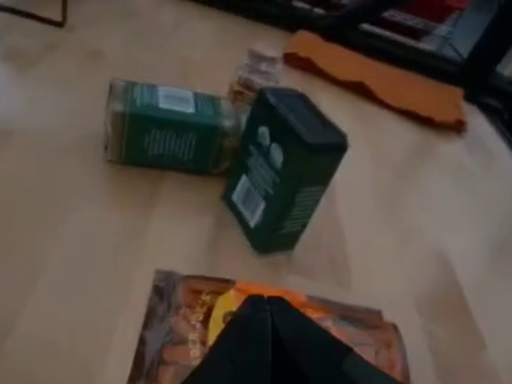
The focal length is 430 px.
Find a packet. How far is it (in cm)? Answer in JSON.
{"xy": [190, 325], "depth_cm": 20.9}
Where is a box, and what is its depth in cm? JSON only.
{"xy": [283, 168], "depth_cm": 22.9}
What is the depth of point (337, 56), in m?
0.55
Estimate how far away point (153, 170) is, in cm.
29.3
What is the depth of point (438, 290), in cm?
28.3
